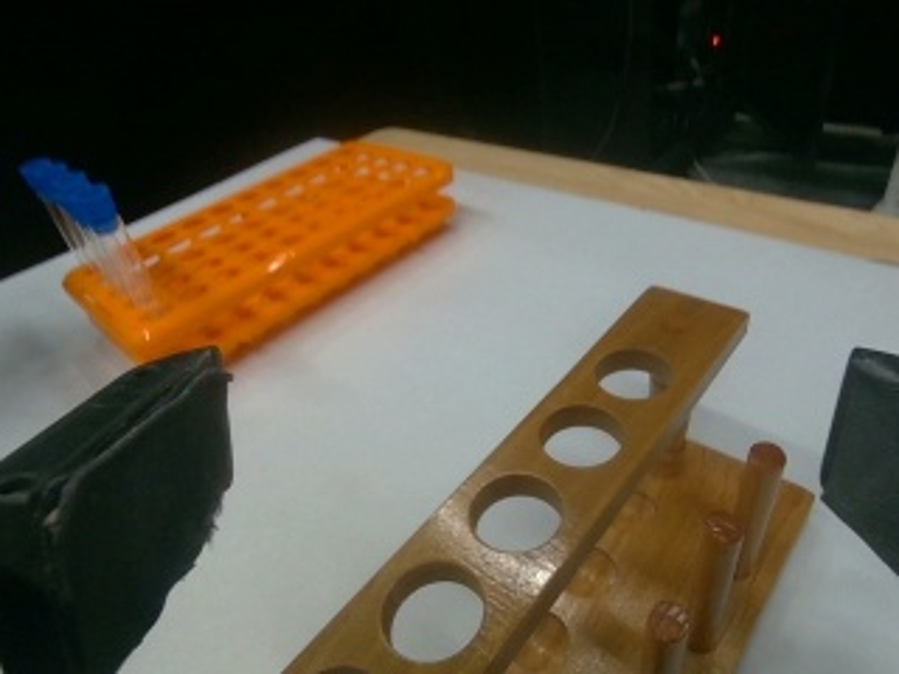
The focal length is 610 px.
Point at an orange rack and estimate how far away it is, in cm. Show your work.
Pixel: (276, 248)
Edges: (108, 336), (452, 170)
Apparent span = √((452 - 108)² + (336 - 170)²) = 382 px
True span ≈ 24.0 cm
Distance = focal length · true span / apparent span = 610 · 24.0 / 382 = 38.3 cm
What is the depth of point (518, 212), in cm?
46.5
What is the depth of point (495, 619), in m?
0.129
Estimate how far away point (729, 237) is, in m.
0.393
